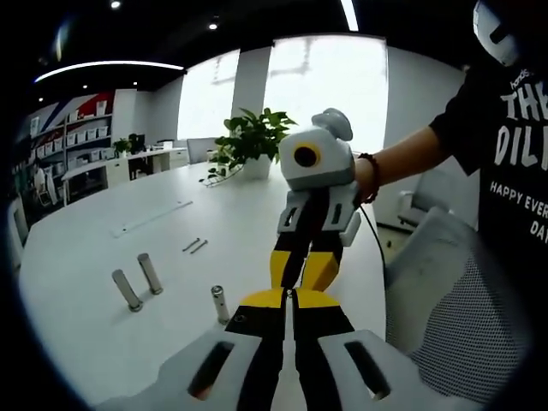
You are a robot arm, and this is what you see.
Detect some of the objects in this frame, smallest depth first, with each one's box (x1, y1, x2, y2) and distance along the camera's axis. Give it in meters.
metal cylinder: [211, 285, 230, 325]; 0.184 m
metal cylinder: [137, 253, 163, 295]; 0.200 m
green potted plant: [207, 108, 296, 179]; 0.794 m
gray mesh chair: [187, 138, 217, 164]; 1.565 m
gray mesh chair: [398, 169, 454, 227]; 1.584 m

